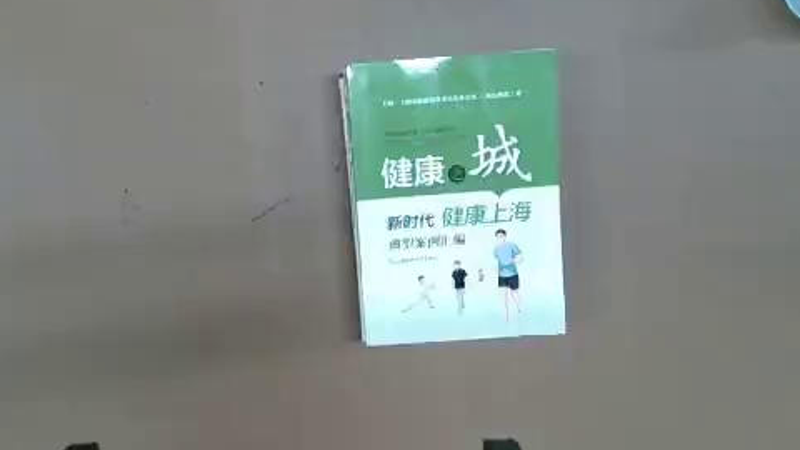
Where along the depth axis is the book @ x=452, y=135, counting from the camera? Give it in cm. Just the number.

53.6

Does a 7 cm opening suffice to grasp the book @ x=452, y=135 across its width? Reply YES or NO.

NO

